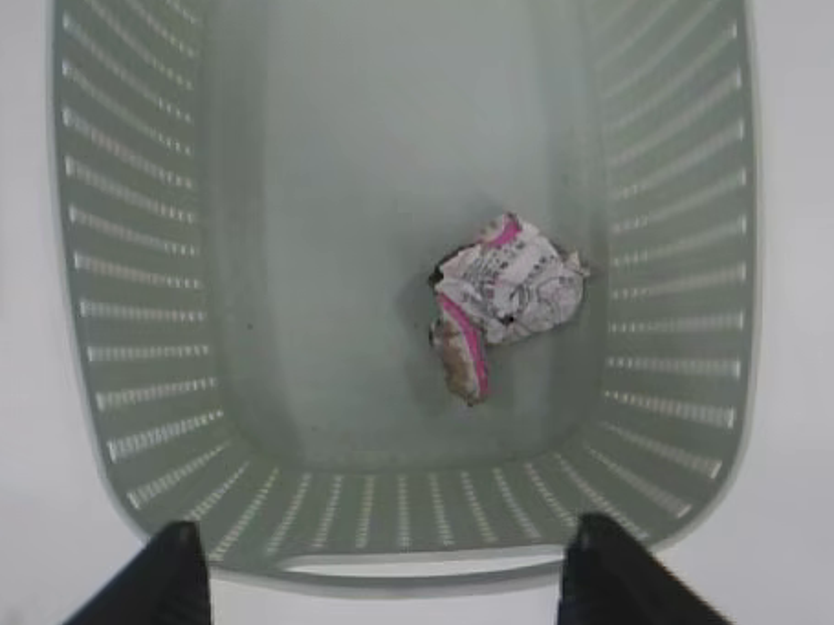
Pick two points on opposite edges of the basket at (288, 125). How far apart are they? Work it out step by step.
Real size: about 15.8 cm
Edge pixels: (68, 269), (756, 269)
Size in pixels = 756 - 68 = 688 px
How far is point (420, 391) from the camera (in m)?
0.290
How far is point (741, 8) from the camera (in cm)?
20.5
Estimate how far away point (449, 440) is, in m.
0.289
